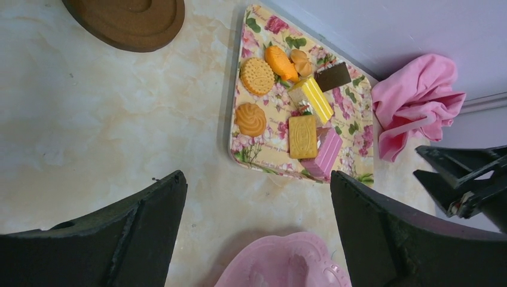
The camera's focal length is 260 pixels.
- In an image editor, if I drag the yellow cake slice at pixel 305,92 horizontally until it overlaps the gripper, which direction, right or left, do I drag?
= left
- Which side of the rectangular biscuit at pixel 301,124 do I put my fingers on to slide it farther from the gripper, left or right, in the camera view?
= left
